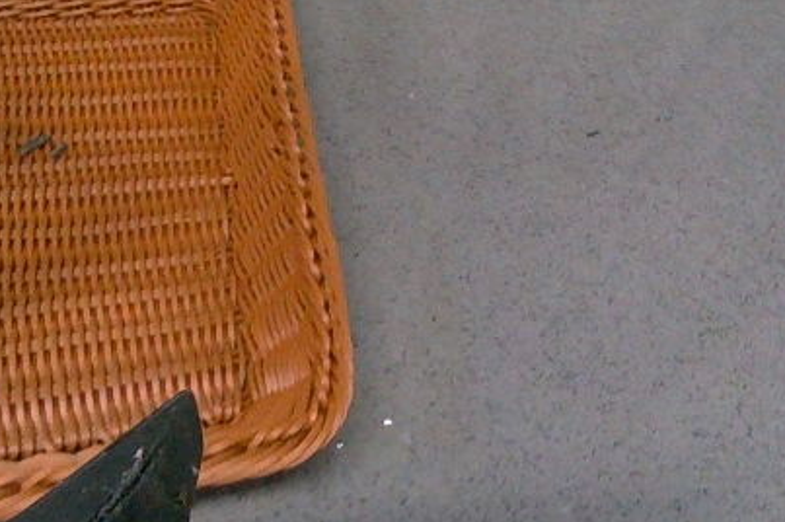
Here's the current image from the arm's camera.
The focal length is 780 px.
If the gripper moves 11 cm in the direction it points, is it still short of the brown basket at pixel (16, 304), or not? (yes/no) Yes
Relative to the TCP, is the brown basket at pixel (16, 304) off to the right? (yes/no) No
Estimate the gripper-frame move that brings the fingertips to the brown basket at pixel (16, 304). 19.4 cm to the left, then 12.3 cm down, then 19.9 cm forward
